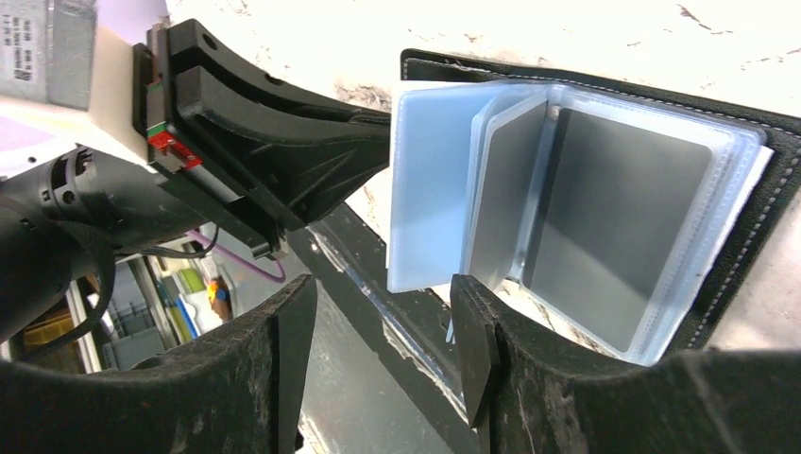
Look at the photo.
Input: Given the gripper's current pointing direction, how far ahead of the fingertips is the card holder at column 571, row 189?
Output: 1.6 inches.
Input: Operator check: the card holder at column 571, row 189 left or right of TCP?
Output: Right.
